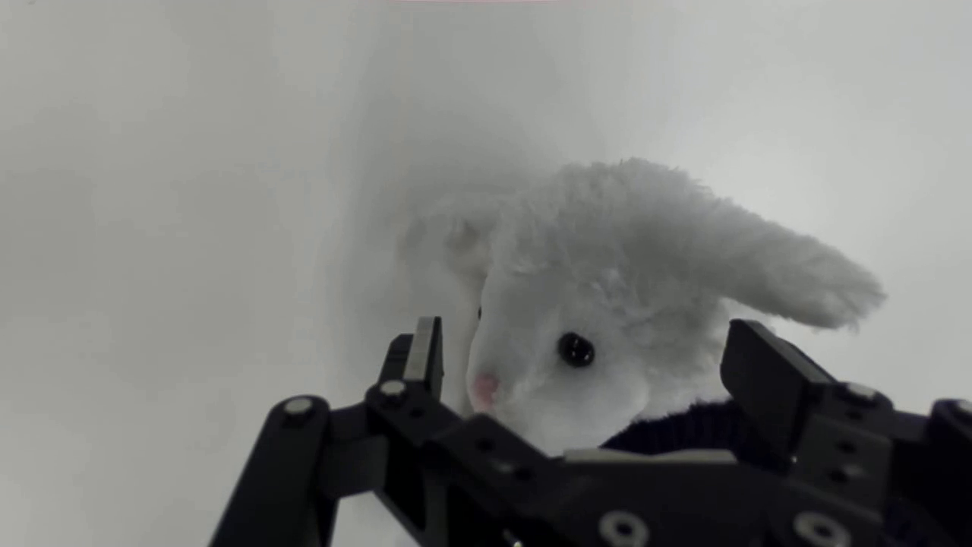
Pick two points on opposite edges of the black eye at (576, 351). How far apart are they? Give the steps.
Physical size ≈ 1.3 cm
Edge pixels: (558, 341), (593, 361)
Size in pixels = √((593 - 558)² + (361 - 341)²) = 40 px
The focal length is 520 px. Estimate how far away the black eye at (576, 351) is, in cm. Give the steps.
Depth = focal length × physical size / size in pixels = 520 × 1.3 / 40 = 16.9 cm
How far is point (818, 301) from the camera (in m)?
0.122
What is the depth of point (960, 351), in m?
0.302
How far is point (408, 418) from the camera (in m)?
0.106
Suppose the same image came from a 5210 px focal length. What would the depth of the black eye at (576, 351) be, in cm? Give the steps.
Depth = focal length × physical size / size in pixels = 5210 × 1.3 / 40 = 169.3 cm
